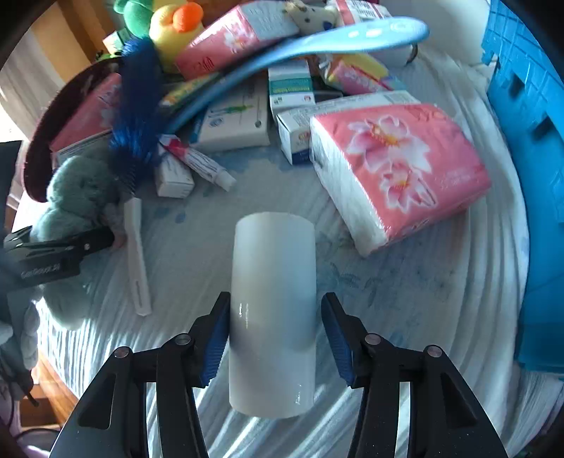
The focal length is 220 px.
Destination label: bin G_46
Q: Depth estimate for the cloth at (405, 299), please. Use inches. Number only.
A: 4.6
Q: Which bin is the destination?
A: The destination is bin G_46.
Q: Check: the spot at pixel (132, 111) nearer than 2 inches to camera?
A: No.
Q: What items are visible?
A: White rounded cylinder, pink floral packs, small boxes, blue brush, soft toys, blue plastic container, black gripper
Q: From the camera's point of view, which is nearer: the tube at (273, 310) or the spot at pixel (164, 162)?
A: tube at (273, 310)
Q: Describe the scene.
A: A black gripper reaches over a table covered in pale, wrinkled cloth, with a white rounded cylinder between its fingers. Behind it are pink floral packs, small boxes, a blue brush and some soft toys. A blue plastic container stands at the right edge.
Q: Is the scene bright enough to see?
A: Yes, the scene is lit well enough to make out the objects clearly.
